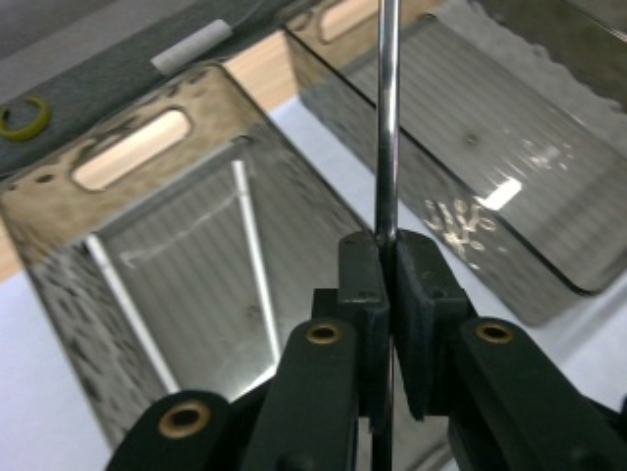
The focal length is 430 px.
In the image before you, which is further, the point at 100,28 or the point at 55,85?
the point at 100,28

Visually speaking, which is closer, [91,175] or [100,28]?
[91,175]

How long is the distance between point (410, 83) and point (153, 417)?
0.340 metres

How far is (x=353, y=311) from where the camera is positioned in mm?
77

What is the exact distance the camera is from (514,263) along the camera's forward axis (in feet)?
0.719

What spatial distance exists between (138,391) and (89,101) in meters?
1.340

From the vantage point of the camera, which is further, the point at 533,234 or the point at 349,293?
the point at 533,234

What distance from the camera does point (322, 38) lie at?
1.081 ft

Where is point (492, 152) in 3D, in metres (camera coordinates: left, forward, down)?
(-0.134, 0.308, -0.062)

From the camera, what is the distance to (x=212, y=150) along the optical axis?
1.109 feet

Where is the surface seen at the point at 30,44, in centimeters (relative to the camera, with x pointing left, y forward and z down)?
(94.6, 150.3, -64.2)

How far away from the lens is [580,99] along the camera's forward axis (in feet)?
0.972

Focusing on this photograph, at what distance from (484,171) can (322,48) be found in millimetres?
159

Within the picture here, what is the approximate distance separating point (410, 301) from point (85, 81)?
1576mm

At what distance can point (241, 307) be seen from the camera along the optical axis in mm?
285

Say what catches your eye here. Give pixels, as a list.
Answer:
- chopstick (386, 118)

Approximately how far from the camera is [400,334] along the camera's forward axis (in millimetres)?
89

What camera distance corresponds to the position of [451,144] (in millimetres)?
316
